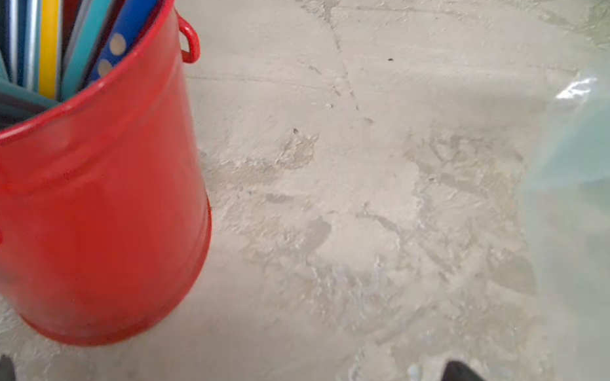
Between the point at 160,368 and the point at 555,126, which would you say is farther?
the point at 555,126

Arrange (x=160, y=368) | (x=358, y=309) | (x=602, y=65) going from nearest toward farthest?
(x=160, y=368) → (x=358, y=309) → (x=602, y=65)

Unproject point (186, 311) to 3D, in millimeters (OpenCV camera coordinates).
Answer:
(-47, 43, 170)

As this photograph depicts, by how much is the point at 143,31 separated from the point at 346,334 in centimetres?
12.4

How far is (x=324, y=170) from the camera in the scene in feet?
0.691

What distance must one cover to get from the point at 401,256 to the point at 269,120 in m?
0.086

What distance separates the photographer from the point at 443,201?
0.682 ft

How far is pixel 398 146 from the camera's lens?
22.1 centimetres

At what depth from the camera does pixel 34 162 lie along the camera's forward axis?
3.13 inches

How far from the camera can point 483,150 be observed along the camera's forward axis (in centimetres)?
22.5

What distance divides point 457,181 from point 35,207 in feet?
0.579

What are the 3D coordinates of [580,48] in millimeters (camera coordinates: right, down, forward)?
(149, -76, 269)

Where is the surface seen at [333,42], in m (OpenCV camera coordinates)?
(0.015, -0.083, 0.258)

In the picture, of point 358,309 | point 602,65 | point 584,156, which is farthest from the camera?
point 602,65

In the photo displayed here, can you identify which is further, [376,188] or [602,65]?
[602,65]

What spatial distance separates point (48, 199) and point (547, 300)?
7.02 inches

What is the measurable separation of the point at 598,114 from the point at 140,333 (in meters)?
0.233

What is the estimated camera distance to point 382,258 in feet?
0.627

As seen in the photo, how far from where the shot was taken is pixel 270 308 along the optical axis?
17.5cm

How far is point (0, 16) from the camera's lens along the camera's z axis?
3.71 inches

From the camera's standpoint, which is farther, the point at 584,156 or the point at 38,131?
the point at 584,156

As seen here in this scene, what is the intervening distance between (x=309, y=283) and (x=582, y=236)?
0.370ft

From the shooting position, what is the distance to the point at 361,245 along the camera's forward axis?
19.3cm
